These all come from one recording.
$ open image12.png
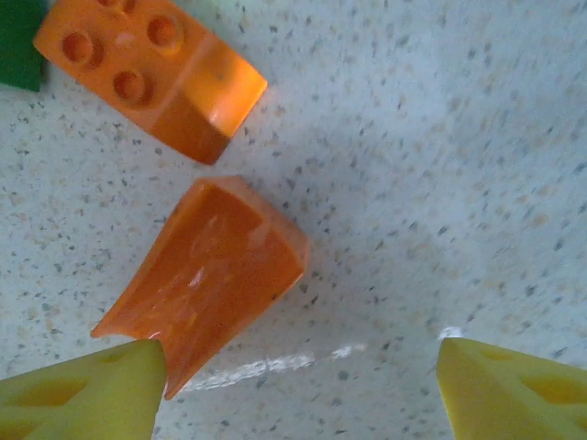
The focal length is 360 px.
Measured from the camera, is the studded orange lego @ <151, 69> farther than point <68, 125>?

No

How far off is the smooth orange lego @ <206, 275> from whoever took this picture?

Around 9.4 cm

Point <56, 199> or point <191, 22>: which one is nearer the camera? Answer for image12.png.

Point <191, 22>

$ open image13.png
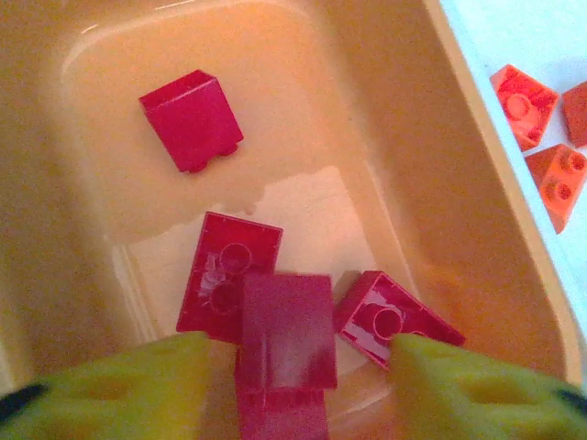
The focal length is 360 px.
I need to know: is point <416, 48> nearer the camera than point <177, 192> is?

Yes

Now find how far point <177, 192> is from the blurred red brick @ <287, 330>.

Around 8.4 cm

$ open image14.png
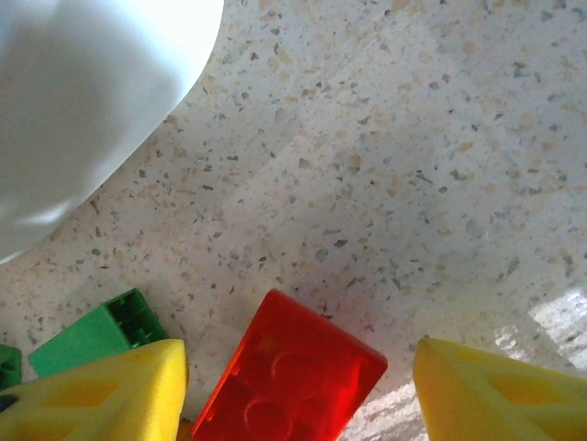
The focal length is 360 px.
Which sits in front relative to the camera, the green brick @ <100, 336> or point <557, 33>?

Point <557, 33>

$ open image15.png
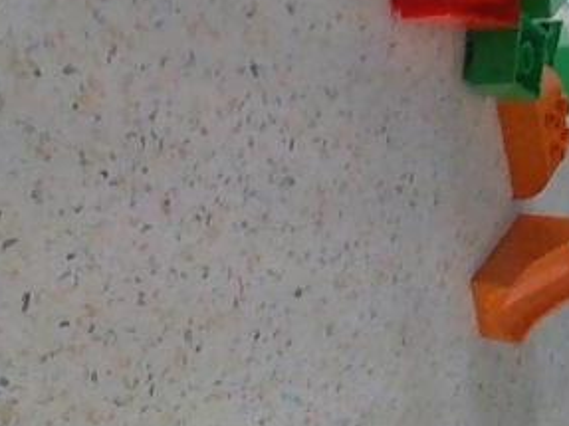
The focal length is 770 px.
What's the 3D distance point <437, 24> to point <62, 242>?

Around 19.9 cm

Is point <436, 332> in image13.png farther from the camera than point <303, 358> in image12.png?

Yes

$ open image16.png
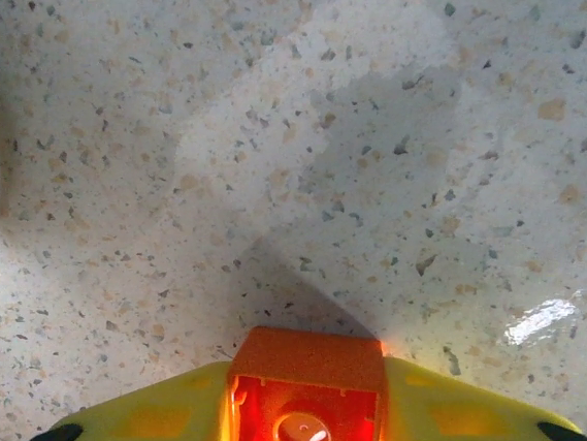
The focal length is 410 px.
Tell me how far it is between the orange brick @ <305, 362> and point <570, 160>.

Around 6.7 cm

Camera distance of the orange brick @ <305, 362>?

Around 8.4 cm

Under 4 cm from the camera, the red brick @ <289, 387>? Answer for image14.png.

No

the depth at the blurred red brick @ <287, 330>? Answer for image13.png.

Around 11.6 cm

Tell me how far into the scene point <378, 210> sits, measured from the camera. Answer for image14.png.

Around 9.8 cm

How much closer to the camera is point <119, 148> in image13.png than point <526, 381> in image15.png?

26.6 cm

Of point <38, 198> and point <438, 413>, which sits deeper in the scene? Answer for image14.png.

Point <38, 198>

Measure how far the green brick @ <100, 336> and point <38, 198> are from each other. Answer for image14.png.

Around 5.2 cm

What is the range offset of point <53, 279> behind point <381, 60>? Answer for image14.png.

Around 3.5 cm

